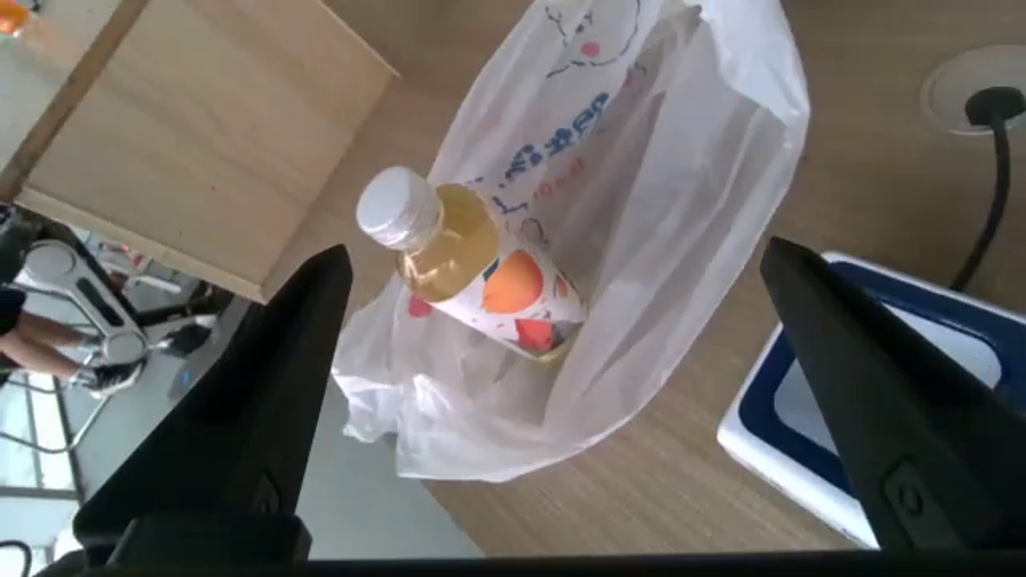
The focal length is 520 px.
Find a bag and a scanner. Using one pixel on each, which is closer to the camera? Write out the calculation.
Bag: pixel (674, 191), depth ~ 35.9 cm
Scanner: pixel (834, 419), depth ~ 9.7 cm
Compare the depths: 9.7 < 35.9
Closer: scanner
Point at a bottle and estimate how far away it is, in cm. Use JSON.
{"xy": [473, 263], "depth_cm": 28.3}
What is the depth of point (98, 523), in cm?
6.1
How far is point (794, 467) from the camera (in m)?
0.220
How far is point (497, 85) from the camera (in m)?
0.336
